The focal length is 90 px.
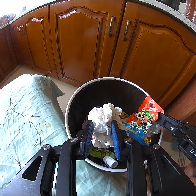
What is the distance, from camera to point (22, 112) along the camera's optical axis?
0.171 m

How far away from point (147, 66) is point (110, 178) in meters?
0.480

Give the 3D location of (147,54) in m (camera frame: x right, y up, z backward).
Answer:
(0.231, 0.209, -0.363)

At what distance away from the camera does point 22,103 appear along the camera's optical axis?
18.5 centimetres

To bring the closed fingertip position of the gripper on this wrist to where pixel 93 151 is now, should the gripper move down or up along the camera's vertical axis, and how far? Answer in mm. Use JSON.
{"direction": "down", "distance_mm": 60}

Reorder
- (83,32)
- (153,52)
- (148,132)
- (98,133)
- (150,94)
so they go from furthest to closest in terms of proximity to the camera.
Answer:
1. (150,94)
2. (83,32)
3. (153,52)
4. (148,132)
5. (98,133)

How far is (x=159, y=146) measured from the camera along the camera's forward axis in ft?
0.193

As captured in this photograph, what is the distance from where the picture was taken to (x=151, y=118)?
13.2 centimetres

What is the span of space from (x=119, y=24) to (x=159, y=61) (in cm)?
25.6

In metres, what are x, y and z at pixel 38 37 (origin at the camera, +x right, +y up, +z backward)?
(-0.486, 0.488, -0.511)

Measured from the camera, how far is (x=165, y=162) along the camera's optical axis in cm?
4.3

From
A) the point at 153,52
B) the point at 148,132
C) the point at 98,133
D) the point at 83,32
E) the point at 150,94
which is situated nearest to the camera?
the point at 98,133

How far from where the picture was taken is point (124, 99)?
0.845 ft

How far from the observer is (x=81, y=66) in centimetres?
59.5

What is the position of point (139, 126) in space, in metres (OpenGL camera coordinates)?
(0.074, -0.052, -0.150)

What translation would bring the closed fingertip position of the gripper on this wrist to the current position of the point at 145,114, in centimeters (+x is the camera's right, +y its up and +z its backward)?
(7.9, 0.8, -1.5)

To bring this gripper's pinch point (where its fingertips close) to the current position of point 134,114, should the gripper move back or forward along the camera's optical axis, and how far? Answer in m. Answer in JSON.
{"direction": "forward", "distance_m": 0.033}

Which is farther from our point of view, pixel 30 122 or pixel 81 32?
pixel 81 32

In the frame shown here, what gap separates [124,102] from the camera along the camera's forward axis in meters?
0.265

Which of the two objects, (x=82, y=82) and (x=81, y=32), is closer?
(x=81, y=32)

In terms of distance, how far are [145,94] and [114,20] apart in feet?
1.130

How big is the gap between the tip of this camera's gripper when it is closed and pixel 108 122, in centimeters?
2.1

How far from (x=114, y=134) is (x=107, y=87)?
0.509 feet

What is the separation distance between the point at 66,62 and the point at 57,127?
575mm

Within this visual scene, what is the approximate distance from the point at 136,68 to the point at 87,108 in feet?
1.193

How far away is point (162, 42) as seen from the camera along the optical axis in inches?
11.09

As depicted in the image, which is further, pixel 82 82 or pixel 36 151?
pixel 82 82
